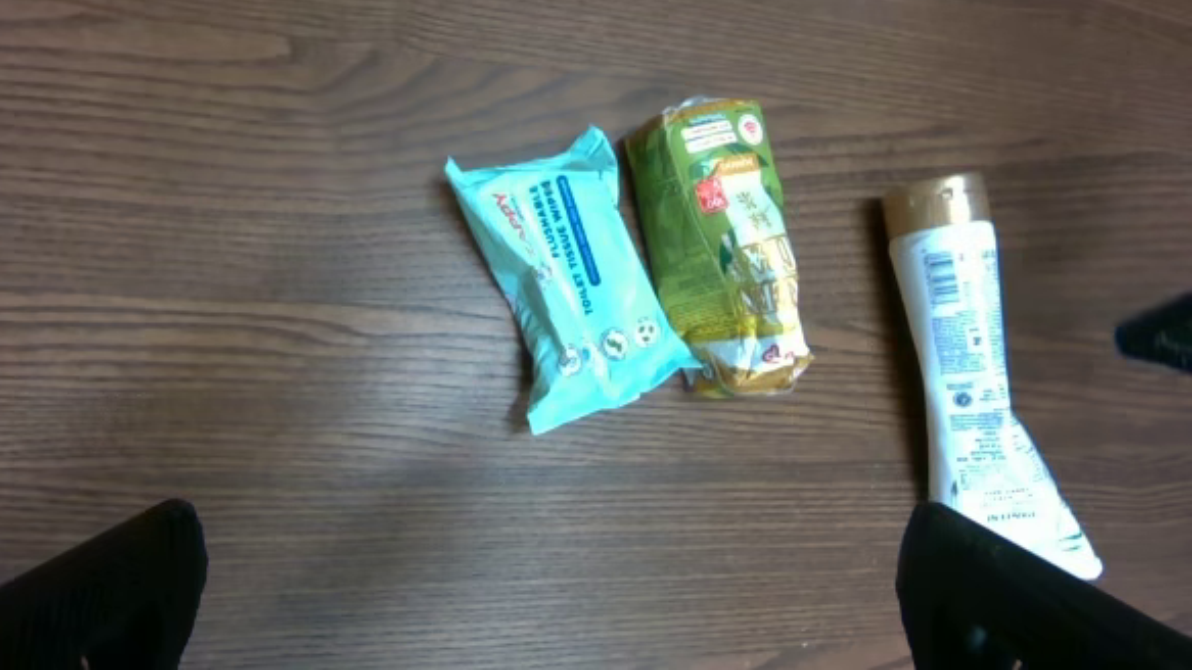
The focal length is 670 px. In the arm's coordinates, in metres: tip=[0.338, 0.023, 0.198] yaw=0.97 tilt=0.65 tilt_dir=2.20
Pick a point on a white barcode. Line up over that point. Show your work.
White barcode: pixel (939, 268)
Spot straight below the gripper: (422, 446)
Offset right in the image ≈ 0.245 m
Offset up in the image ≈ 0.087 m
Image right, in the arm's axes = (cos(yaw), sin(yaw)) = (cos(0.97), sin(0.97)) = (0.565, 0.825)
Image up, in the arm's axes = (-sin(yaw), cos(yaw)) = (-0.825, 0.565)
Move = offset right · image right + offset up · image up = 0.245 · (0.565, 0.825) + 0.087 · (-0.825, 0.565) = (0.067, 0.251) m
Target = tip + move = (0.338, 0.023) + (0.067, 0.251) = (0.405, 0.274) m
Distance to move = √(0.067² + 0.251²) = 0.260 m
Lined up before moving (within 0.02 m)? 0.260 ≥ 0.02, so no
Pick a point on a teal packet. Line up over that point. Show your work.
Teal packet: pixel (540, 207)
Spot straight below the gripper: (422, 446)
Offset right in the image ≈ 0.044 m
Offset up in the image ≈ 0.103 m
Image right, in the arm's axes = (cos(yaw), sin(yaw)) = (cos(0.97), sin(0.97)) = (0.565, 0.825)
Image up, in the arm's axes = (-sin(yaw), cos(yaw)) = (-0.825, 0.565)
Move = offset right · image right + offset up · image up = 0.044 · (0.565, 0.825) + 0.103 · (-0.825, 0.565) = (-0.060, 0.094) m
Target = tip + move = (0.338, 0.023) + (-0.060, 0.094) = (0.278, 0.117) m
Distance to move = √((-0.060)² + 0.094²) = 0.112 m
Lined up before moving (within 0.02 m)? 0.112 ≥ 0.02, so no
